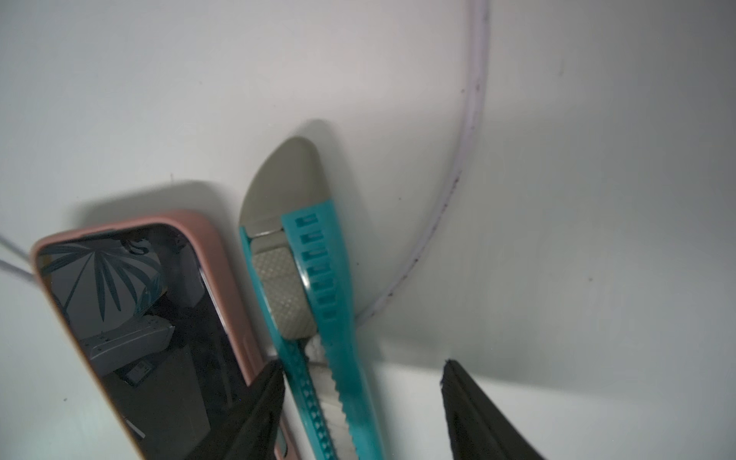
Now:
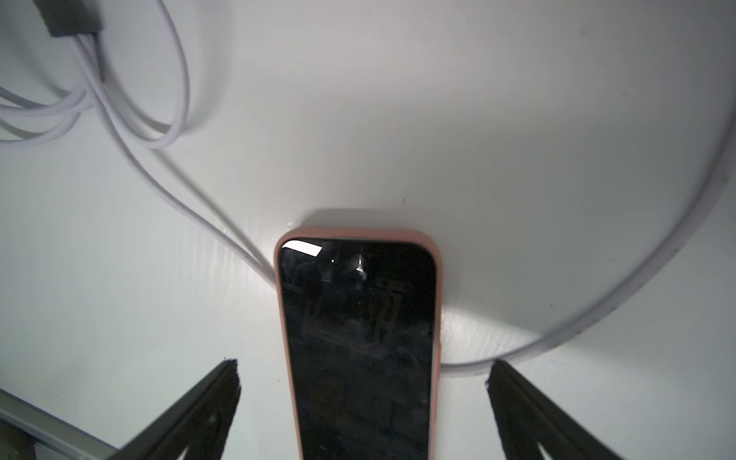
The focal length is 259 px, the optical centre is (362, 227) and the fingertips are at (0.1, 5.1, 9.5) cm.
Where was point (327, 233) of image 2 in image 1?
[76, 233]
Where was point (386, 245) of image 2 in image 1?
[135, 231]
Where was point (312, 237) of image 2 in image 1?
[62, 240]
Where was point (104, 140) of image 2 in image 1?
out of view
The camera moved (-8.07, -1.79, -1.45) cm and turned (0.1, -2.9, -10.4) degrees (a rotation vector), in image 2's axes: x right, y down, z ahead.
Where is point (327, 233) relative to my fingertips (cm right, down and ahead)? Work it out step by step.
Match in image 1: (76, 233)
Lens distortion: small
Without the rotation = (76, 233) rotated by (-0.1, 2.9, 10.4) degrees = (107, 185)
Parallax in x = 107 - 327 = -220 px
Pixels from centre = 107 - 362 = -255 px
Depth = (focal length × move right - pixels from centre × move ahead) / parallax = (259 × (-8.07) - (-255) × (-1.45)) / (-220) = (-2090.13 - 369.75) / (-220) = -2459.88 / (-220) = 11.2 cm
Right of the camera = (x - centre x) × depth / focal length = (327 - 362) × 11.2 / 259 = -1.5 cm
Down from the camera = (y - centre y) × depth / focal length = (233 - 227) × 11.2 / 259 = 0.3 cm
Offset = (right, down, depth) - fingertips = (-1.5, 0.3, 11.2) - (0.1, 5.1, 9.5) = (-1.6, -4.8, 1.7) cm
Between the fingers? no
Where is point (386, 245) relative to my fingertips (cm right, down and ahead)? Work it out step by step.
Match in image 1: (135, 231)
Lens distortion: small
Without the rotation = (135, 231) rotated by (-0.1, 2.9, 10.4) degrees = (160, 193)
Parallax in x = 160 - 386 = -226 px
Pixels from centre = 160 - 362 = -202 px
Depth = (focal length × move right - pixels from centre × move ahead) / parallax = (259 × (-8.07) - (-202) × (-1.45)) / (-226) = (-2090.13 - 292.9) / (-226) = -2383.03 / (-226) = 10.5 cm
Right of the camera = (x - centre x) × depth / focal length = (386 - 362) × 10.5 / 259 = 1.0 cm
Down from the camera = (y - centre y) × depth / focal length = (245 - 227) × 10.5 / 259 = 0.7 cm
Offset = (right, down, depth) - fingertips = (1.0, 0.7, 10.5) - (0.1, 5.1, 9.5) = (0.9, -4.4, 1.0) cm
Between the fingers? no
